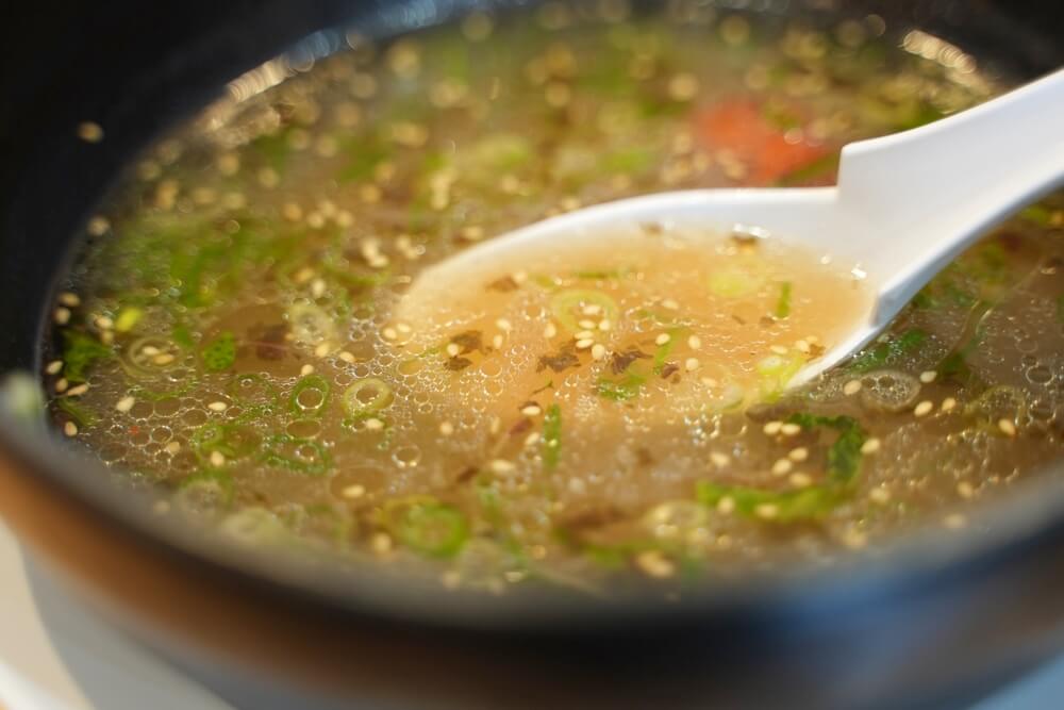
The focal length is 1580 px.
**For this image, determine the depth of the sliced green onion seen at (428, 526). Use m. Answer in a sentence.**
The depth is 0.202 m.

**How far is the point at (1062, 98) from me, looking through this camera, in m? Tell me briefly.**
Roughly 0.216 m.

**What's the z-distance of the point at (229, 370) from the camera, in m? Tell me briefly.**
Depth: 0.226 m.

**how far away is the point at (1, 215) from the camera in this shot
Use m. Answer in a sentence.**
Its depth is about 0.240 m.

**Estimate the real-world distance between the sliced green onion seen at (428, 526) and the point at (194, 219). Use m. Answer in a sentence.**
They're about 0.081 m apart.

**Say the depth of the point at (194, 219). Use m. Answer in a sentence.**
It's 0.256 m away.

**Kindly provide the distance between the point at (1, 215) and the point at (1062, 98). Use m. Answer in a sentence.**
It's about 0.156 m.

